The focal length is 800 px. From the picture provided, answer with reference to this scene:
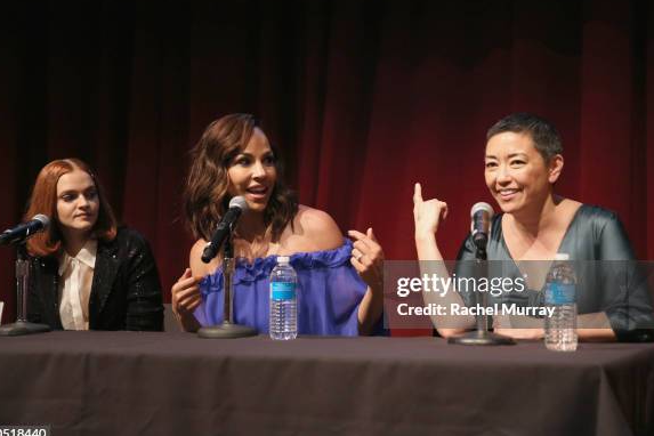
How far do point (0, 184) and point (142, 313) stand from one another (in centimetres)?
218

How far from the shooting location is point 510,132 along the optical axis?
2410 millimetres

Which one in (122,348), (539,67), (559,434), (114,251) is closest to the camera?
(559,434)

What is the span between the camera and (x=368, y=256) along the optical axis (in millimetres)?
2237

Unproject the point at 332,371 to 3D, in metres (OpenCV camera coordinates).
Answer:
(0.01, 0.33, 1.72)

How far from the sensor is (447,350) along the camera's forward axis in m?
1.79

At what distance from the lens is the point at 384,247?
13.2 ft

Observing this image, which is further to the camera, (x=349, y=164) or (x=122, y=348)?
(x=349, y=164)

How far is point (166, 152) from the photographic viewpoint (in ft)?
14.6

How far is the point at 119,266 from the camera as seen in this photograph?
2990mm

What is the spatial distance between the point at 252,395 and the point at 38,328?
940mm

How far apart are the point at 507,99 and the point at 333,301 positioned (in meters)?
1.62

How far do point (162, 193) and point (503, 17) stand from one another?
205 cm

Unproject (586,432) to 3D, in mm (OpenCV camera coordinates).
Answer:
(503, 416, 1558)

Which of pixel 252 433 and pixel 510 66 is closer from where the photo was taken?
pixel 252 433

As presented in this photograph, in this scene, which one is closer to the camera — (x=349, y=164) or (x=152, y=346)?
(x=152, y=346)

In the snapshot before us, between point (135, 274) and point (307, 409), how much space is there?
147 cm

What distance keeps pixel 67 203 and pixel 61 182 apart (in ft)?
0.29

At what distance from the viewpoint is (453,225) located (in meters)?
3.88

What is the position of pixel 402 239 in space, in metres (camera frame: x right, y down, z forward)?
(0.38, 0.11, 3.99)

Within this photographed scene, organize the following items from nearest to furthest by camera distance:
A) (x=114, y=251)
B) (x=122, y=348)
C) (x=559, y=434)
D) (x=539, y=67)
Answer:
(x=559, y=434)
(x=122, y=348)
(x=114, y=251)
(x=539, y=67)

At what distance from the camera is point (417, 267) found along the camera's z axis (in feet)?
6.74

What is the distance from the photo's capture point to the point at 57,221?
3037 mm
